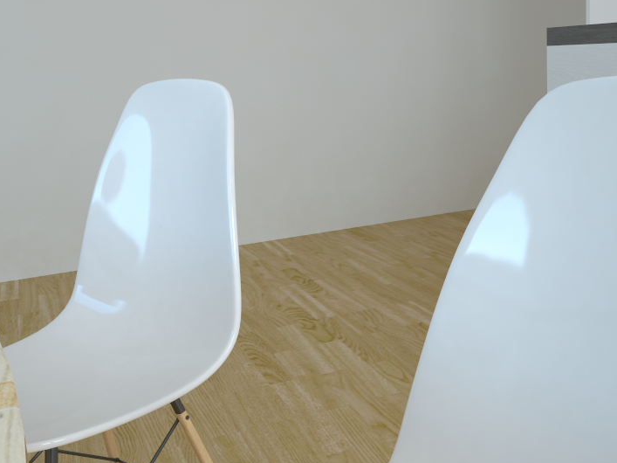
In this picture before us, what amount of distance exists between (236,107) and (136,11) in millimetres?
628

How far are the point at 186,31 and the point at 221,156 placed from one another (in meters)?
2.57

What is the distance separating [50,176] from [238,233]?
3.04 feet

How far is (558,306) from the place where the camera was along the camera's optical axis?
0.62m

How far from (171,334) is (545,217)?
0.81 meters

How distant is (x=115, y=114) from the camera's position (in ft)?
11.8

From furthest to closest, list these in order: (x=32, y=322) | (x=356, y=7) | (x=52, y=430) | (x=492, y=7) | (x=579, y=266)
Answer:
(x=492, y=7) > (x=356, y=7) > (x=32, y=322) > (x=52, y=430) > (x=579, y=266)

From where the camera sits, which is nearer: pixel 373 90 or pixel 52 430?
pixel 52 430

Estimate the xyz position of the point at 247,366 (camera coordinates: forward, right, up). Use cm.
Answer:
(239, -19, -41)

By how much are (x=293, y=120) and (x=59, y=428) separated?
297 centimetres

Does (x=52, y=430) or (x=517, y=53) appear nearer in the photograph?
(x=52, y=430)

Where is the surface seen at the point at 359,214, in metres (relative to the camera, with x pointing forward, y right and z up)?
(4.11, 0.28, 0.09)

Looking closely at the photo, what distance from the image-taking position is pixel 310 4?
380 centimetres

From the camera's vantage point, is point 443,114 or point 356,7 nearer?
point 356,7

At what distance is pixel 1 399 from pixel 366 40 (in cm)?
362

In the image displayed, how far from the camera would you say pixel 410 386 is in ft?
7.08

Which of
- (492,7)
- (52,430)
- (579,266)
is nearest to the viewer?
(579,266)

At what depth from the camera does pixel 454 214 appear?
4.24m

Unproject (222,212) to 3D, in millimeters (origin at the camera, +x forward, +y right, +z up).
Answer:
(1209, -133, 29)

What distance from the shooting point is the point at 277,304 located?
296 cm

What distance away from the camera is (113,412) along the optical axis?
1.08 meters

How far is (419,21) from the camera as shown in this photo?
4.01 meters

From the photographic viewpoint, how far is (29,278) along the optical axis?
3602 millimetres
